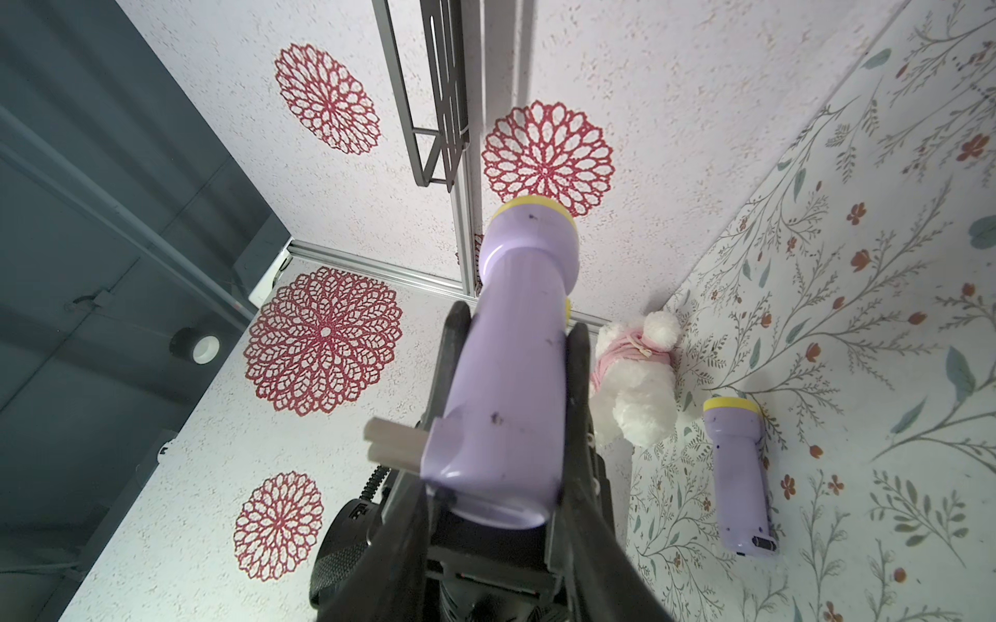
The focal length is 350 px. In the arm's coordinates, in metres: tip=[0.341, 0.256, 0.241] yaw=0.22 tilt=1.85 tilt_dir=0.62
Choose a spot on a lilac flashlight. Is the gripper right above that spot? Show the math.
Lilac flashlight: pixel (734, 426)
Going straight down, the gripper lands at: (504, 506)
Error right in the picture ≈ 0.174 m
Error up in the picture ≈ 0.210 m
Picture right, in the arm's axes = (cos(yaw), sin(yaw)) = (cos(0.22), sin(0.22)) = (0.976, 0.218)
Picture up, in the arm's axes = (-sin(yaw), cos(yaw)) = (-0.218, 0.976)
Move = error right × picture right + error up × picture up = 0.174 × (0.976, 0.218) + 0.210 × (-0.218, 0.976) = (0.124, 0.243) m
Target = tip + move = (0.341, 0.256) + (0.124, 0.243) = (0.465, 0.499) m
Distance to move = √(0.124² + 0.243²) = 0.273 m
Lined up (within 0.02 m)? 0.273 ≥ 0.02, so no
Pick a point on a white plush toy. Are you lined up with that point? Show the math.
White plush toy: pixel (631, 403)
Going straight down, the gripper lands at: (504, 506)
Error right in the picture ≈ 0.223 m
Error up in the picture ≈ 0.299 m
Picture right, in the arm's axes = (cos(yaw), sin(yaw)) = (cos(0.22), sin(0.22)) = (0.976, 0.218)
Picture up, in the arm's axes = (-sin(yaw), cos(yaw)) = (-0.218, 0.976)
Move = error right × picture right + error up × picture up = 0.223 × (0.976, 0.218) + 0.299 × (-0.218, 0.976) = (0.152, 0.340) m
Target = tip + move = (0.341, 0.256) + (0.152, 0.340) = (0.493, 0.596) m
Distance to move = √(0.152² + 0.340²) = 0.372 m
Lined up (within 0.02 m)? 0.372 ≥ 0.02, so no
